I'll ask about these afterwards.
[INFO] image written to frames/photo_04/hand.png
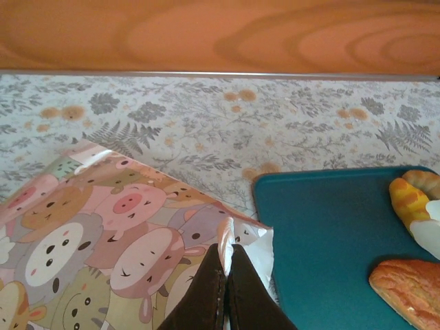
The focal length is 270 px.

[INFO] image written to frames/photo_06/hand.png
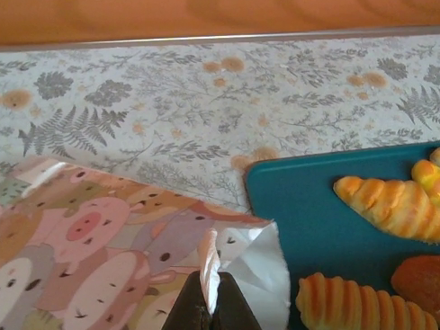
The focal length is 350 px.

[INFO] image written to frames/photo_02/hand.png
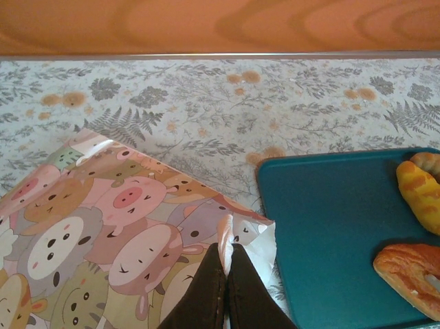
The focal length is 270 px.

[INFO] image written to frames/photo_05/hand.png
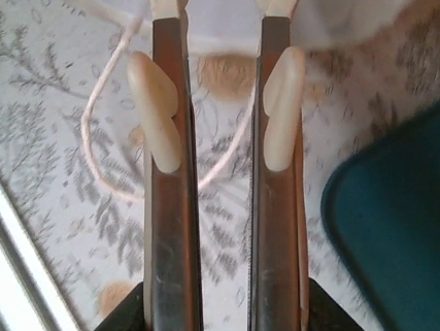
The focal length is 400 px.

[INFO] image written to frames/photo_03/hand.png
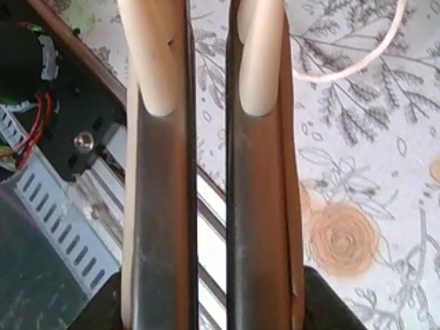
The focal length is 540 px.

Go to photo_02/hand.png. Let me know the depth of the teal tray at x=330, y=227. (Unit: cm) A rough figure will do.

~41 cm.

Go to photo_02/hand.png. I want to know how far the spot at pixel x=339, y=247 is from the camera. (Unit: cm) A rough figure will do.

~39 cm.

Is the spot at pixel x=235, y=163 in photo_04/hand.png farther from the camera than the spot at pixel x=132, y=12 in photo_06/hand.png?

No.

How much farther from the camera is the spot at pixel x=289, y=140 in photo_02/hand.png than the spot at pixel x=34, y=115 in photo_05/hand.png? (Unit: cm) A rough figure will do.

24 cm.

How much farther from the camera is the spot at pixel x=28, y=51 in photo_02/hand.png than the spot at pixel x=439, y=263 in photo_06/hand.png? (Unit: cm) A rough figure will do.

15 cm.

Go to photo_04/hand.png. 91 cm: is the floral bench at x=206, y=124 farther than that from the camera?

No.

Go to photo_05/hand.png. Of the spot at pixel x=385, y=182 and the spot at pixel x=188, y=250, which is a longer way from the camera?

The spot at pixel x=385, y=182.

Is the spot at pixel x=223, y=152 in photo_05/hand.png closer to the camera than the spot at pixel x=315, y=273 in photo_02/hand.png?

Yes.

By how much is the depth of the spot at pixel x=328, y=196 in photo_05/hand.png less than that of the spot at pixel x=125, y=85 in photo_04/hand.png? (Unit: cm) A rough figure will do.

34 cm.

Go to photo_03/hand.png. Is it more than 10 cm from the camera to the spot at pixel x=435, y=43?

Yes.

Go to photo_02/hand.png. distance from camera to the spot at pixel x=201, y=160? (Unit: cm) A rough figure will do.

~46 cm.

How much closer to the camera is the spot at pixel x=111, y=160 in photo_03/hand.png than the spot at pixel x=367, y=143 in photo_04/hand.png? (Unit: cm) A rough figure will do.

17 cm.

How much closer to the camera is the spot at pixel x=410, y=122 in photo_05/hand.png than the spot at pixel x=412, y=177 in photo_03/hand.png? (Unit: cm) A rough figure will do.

6 cm.

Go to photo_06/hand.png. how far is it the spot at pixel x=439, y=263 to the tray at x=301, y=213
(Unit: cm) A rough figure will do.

~16 cm.

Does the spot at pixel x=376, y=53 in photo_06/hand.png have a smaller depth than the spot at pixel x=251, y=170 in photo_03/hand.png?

No.

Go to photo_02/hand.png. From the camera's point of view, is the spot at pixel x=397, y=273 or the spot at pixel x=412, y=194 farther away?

The spot at pixel x=412, y=194.

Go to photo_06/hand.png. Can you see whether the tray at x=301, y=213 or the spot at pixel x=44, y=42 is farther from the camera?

The spot at pixel x=44, y=42.

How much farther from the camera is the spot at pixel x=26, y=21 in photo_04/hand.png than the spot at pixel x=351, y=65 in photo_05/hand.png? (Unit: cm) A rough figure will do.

27 cm.

